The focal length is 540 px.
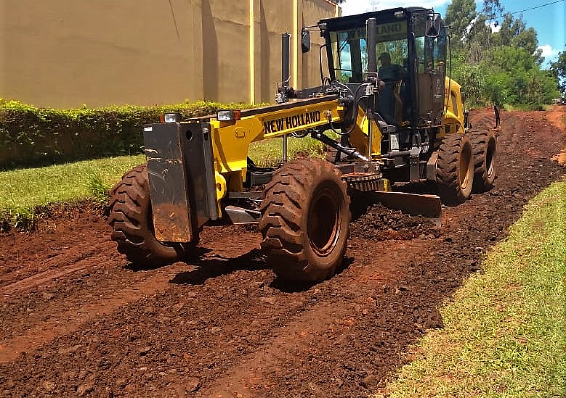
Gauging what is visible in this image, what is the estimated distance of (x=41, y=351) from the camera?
13.8 ft

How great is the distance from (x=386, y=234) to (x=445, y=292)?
2.06 m

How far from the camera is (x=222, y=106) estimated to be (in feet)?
56.7

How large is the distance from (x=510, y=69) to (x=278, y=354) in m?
47.4

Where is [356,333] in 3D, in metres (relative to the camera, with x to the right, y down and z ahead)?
(0.58, 1.06, 4.23)

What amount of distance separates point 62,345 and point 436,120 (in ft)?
23.3

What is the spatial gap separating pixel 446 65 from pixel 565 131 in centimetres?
1295

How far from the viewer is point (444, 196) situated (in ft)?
28.7

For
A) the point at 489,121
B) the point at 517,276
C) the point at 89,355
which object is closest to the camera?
the point at 89,355

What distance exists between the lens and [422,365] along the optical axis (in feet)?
12.3

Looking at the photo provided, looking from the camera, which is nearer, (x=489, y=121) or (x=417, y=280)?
(x=417, y=280)

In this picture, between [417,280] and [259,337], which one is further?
[417,280]

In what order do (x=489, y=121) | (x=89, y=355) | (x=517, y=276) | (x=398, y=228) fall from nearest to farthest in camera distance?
(x=89, y=355), (x=517, y=276), (x=398, y=228), (x=489, y=121)

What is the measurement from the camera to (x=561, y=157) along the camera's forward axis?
14.5 meters

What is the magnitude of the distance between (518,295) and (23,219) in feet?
21.6

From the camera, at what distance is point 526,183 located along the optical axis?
34.4ft

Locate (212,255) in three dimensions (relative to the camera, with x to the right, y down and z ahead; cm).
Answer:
(-88, 72, 677)

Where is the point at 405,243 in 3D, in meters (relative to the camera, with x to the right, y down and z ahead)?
(1.56, 0.57, 6.83)

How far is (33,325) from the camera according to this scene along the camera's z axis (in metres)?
4.80

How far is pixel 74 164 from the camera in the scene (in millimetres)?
11648

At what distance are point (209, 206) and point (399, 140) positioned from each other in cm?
441

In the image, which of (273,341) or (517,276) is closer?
(273,341)

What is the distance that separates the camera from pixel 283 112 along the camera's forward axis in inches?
242
